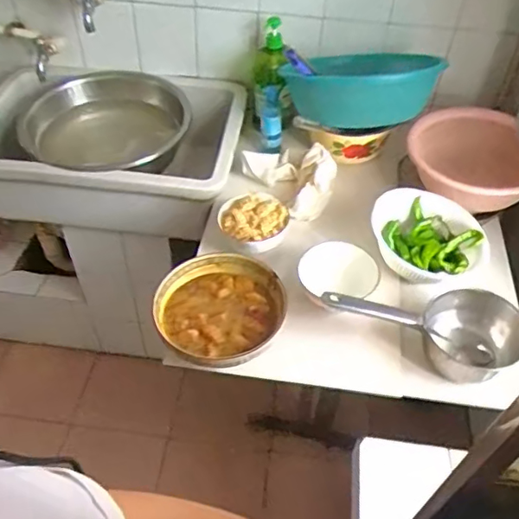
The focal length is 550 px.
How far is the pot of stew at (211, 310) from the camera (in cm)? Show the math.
Edge pixels: (152, 310), (287, 310)
True size ≈ 22.7 cm
Apparent size = 287 - 152 = 135 px
Depth = focal length × true size / apparent size = 550 × 22.7 / 135 = 92.5 cm
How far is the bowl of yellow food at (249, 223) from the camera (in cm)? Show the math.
Edge pixels: (217, 220), (290, 220)
True size ≈ 13.8 cm
Apparent size = 290 - 217 = 73 px
Depth = focal length × true size / apparent size = 550 × 13.8 / 73 = 104.0 cm
